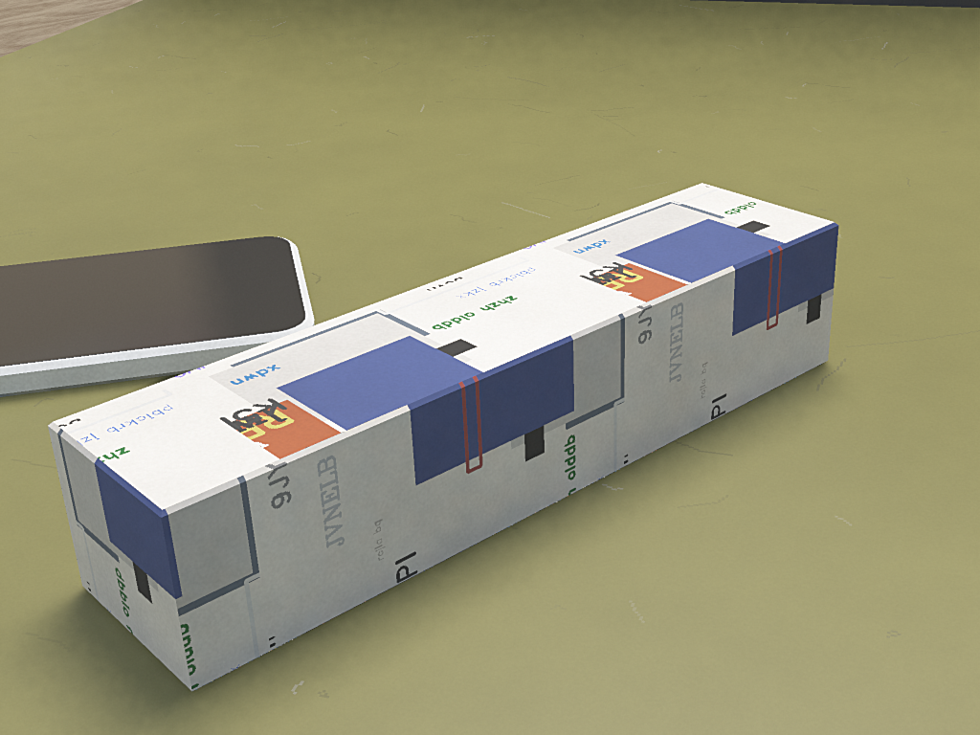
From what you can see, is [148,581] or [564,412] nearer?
[148,581]

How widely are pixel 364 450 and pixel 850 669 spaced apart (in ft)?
0.304

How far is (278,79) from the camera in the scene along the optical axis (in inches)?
23.68

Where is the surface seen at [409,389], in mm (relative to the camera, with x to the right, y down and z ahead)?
(-15, 4, 251)

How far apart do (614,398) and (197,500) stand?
0.098 meters

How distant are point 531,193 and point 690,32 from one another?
23.6 centimetres

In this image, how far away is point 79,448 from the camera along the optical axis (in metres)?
0.237

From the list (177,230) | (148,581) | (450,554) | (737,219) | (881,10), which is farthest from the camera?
(881,10)

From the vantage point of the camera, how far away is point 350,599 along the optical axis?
0.825ft

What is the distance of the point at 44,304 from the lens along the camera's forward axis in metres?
0.367

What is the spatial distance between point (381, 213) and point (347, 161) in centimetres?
5.9

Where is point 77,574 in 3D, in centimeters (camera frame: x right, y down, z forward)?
(-8.2, 4.1, 26.7)

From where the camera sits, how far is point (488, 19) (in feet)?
2.269

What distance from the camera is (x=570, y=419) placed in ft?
0.907

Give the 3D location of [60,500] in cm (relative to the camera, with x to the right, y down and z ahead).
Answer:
(-9.3, 2.9, 29.2)

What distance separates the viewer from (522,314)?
0.279 m

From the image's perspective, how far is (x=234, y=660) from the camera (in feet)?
0.778

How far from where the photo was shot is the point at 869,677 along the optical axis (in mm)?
230

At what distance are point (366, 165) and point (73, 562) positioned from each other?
0.248 m

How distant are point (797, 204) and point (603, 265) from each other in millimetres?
157

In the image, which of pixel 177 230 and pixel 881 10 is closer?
pixel 177 230

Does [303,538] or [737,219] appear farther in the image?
[737,219]

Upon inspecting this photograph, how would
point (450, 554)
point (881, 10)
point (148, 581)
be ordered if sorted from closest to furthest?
point (148, 581), point (450, 554), point (881, 10)
